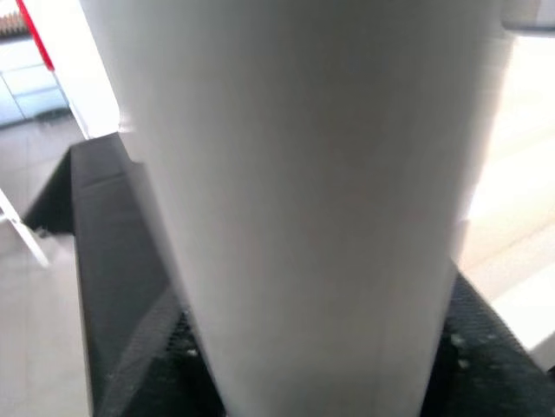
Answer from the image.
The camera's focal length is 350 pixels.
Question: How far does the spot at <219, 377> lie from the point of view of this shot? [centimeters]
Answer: 7.4 cm

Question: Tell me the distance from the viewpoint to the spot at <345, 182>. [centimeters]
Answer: 6.0 cm

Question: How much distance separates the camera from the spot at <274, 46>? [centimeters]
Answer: 5.6 cm

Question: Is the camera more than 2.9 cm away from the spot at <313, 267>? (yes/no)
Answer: yes

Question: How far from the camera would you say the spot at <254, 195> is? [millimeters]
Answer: 63 mm

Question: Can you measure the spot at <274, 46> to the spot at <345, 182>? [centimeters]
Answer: 2.5 cm

